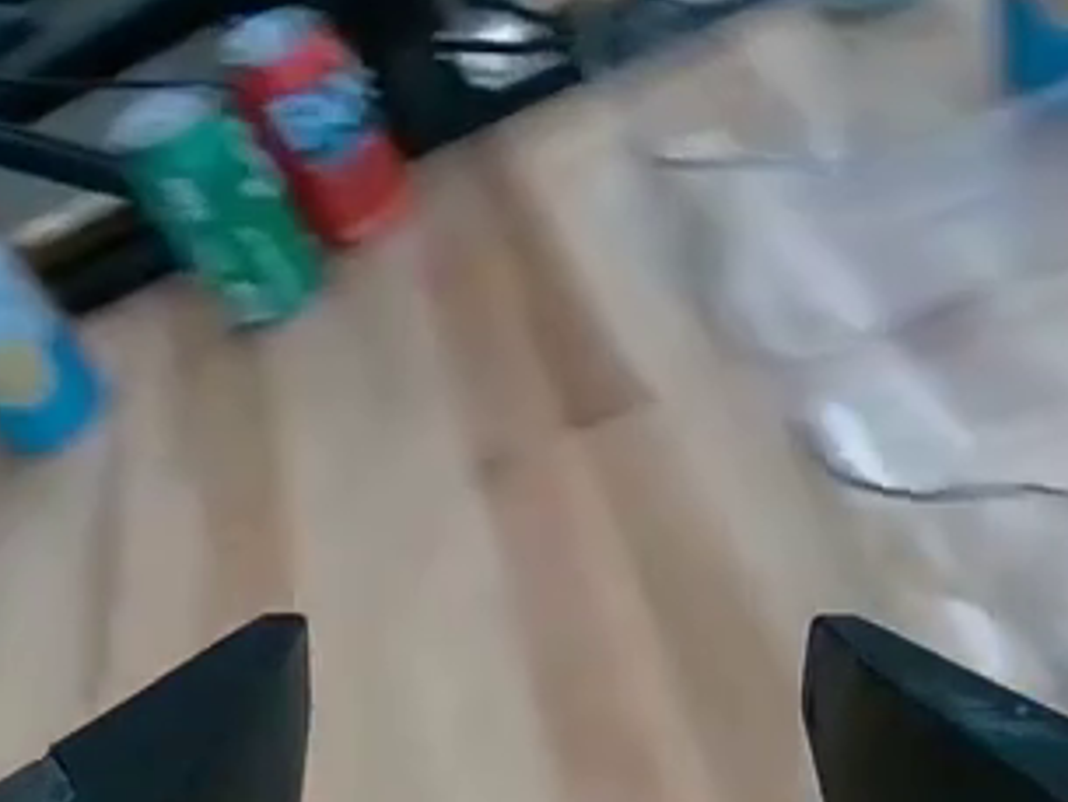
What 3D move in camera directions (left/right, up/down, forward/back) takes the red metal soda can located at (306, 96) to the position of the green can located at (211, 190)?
45mm left, 53mm down, 16mm back
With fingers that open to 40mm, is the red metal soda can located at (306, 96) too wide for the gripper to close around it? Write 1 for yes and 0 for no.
1
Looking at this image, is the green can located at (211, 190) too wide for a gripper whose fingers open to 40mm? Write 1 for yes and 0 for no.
1
